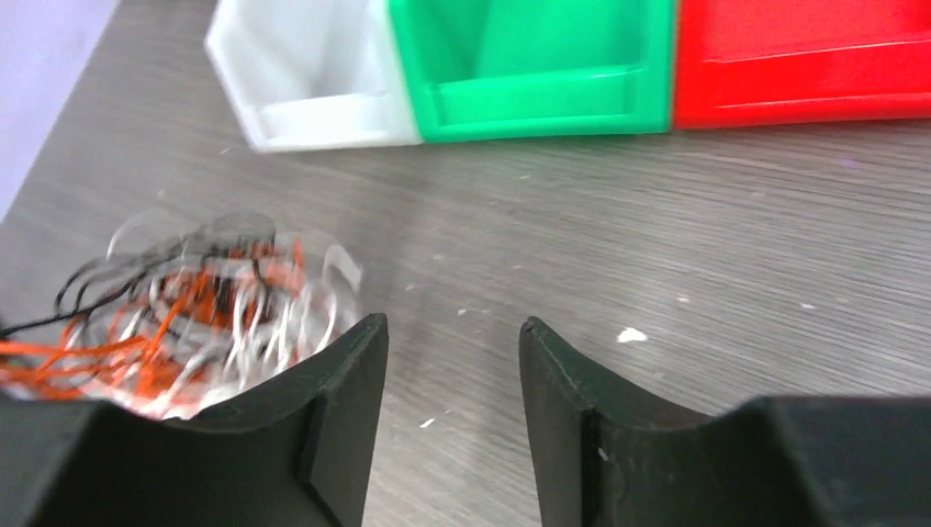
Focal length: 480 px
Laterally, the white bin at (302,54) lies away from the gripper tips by 0.101 m to the left.
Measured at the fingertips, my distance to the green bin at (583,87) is 0.124 m.
